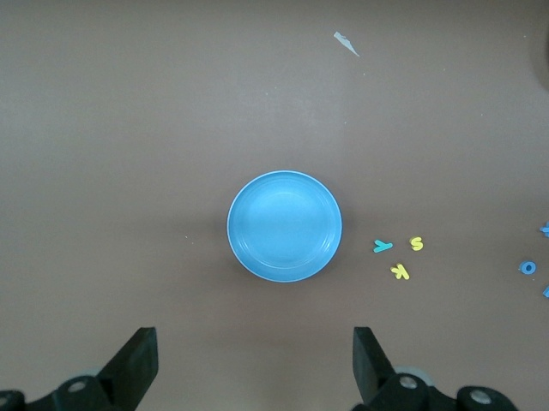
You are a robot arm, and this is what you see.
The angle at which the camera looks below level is 81 degrees.
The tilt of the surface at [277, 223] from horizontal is 1 degree.
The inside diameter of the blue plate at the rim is 0.186 m.
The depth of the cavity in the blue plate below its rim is 0.020 m.
